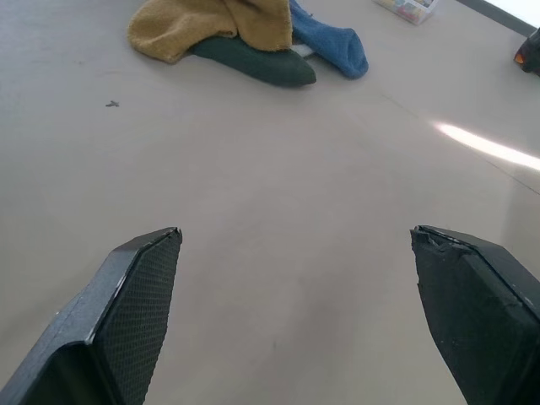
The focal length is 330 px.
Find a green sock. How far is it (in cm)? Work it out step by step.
Pixel: (282, 67)
Opposite edges: (195, 45), (314, 75)
Apparent size = √((314 − 195)² + (75 − 45)²) = 123 px
Actual size ≈ 10.9 cm
Distance = focal length × actual size ÷ apparent size = 330 × 10.9 ÷ 123 = 29.2 cm
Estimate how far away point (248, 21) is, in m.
0.290
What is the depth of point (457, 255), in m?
0.076
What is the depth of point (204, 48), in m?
0.293
